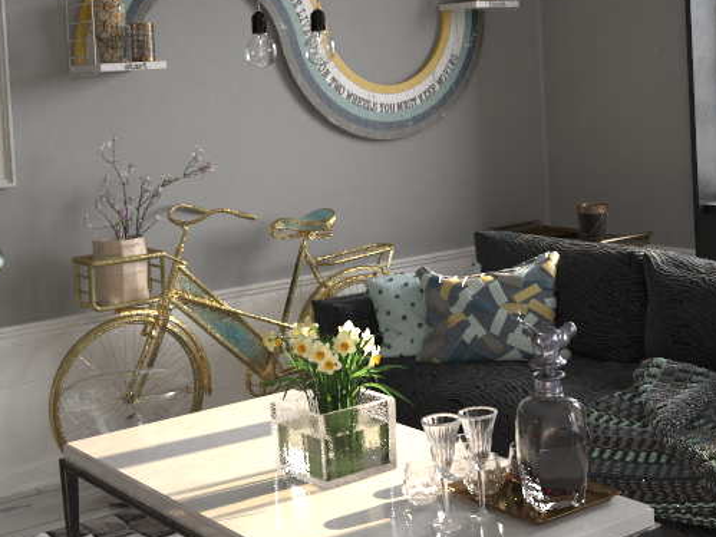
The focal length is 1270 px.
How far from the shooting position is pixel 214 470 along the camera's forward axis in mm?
3178

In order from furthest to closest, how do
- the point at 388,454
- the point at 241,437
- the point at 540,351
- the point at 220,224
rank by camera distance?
the point at 220,224 → the point at 241,437 → the point at 388,454 → the point at 540,351

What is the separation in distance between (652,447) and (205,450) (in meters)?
1.19

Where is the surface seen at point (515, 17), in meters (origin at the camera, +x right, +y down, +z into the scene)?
(0.75, -1.18, 5.91)

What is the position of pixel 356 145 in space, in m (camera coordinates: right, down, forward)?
(-0.01, -0.53, 5.47)

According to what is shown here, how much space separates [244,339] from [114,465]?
1776 millimetres

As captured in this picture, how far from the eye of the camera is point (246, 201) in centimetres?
519

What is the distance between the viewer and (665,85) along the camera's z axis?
540cm

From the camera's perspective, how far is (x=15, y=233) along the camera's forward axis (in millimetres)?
4673

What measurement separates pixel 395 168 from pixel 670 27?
4.43 ft

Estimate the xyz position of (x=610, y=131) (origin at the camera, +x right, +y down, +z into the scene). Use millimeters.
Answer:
(1153, -620, 5711)

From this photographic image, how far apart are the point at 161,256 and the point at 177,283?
18cm

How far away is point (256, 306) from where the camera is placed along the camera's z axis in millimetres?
5267

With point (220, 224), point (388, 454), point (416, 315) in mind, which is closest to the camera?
point (388, 454)

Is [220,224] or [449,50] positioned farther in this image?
[449,50]

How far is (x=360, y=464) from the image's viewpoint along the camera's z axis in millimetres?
3010

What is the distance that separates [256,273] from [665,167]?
183cm

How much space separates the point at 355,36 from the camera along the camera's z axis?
540cm

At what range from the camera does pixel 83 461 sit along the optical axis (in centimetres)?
339

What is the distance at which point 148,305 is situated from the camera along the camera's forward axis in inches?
196

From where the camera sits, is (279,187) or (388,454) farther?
(279,187)

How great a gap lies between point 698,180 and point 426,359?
156 centimetres

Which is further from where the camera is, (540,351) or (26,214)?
(26,214)
